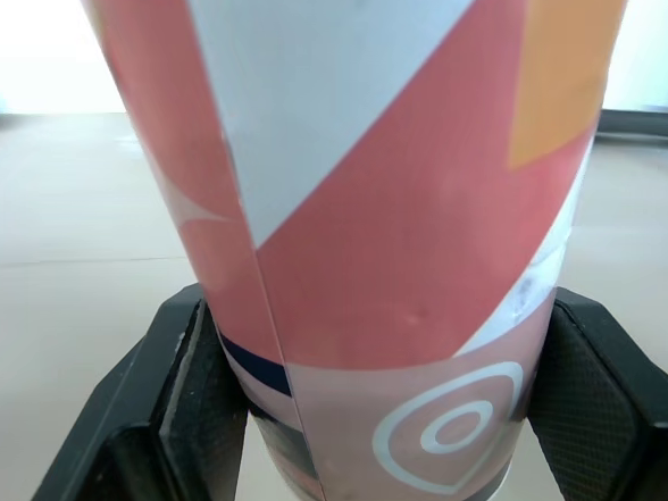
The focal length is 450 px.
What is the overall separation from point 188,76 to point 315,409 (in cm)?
4.6

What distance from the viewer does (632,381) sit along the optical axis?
59mm

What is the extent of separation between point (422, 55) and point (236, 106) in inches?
0.79

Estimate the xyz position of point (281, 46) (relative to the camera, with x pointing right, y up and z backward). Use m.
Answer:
(-0.005, 0.020, -0.043)

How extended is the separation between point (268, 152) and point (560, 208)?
0.122 feet

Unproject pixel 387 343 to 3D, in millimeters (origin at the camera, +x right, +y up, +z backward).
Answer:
(7, -12, -56)

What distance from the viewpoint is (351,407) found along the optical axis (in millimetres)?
61

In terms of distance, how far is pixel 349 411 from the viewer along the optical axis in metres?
0.06

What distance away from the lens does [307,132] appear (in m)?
0.05

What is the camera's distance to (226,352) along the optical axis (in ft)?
0.22

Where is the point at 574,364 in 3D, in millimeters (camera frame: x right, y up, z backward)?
(37, -17, -67)

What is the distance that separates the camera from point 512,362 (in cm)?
6.4

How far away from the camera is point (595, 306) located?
2.84 inches

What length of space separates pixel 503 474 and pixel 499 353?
0.126ft

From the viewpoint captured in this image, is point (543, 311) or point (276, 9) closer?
point (276, 9)

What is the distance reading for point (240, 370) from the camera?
67 millimetres

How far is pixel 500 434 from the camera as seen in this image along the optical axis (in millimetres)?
73

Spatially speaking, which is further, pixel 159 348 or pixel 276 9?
pixel 159 348

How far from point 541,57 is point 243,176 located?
0.115 ft

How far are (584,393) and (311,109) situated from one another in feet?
0.18
